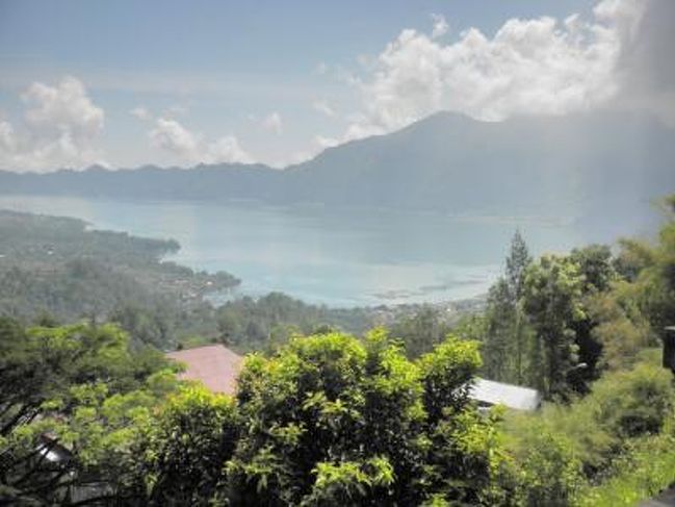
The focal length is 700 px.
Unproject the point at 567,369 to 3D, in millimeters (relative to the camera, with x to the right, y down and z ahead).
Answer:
(6477, 3254, 19854)

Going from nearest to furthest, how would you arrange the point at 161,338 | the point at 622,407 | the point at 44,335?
the point at 44,335
the point at 622,407
the point at 161,338

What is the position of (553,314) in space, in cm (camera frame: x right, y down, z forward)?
(582, 165, 1895)

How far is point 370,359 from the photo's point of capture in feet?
15.3

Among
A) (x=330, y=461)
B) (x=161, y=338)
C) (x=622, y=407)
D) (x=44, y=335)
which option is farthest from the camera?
(x=161, y=338)

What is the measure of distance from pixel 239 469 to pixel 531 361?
1846 cm

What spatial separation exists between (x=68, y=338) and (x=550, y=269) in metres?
13.8

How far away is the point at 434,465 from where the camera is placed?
4445 mm

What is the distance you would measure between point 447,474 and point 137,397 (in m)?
4.25

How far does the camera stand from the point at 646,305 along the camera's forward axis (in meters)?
15.5

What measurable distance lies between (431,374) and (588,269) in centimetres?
1714

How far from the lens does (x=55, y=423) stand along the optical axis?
7303 millimetres

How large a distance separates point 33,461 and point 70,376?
1626mm

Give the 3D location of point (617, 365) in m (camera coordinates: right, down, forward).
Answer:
(6.36, 2.55, 16.01)

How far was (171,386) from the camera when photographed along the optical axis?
8.37 m

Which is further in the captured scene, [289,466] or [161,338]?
[161,338]

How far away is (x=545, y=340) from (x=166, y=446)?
53.6 feet

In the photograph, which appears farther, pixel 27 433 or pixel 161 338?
pixel 161 338

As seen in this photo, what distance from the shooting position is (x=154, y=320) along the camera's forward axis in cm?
6720

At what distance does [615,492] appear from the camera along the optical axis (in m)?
5.00

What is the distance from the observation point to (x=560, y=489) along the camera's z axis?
20.6 feet

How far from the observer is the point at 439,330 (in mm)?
33465
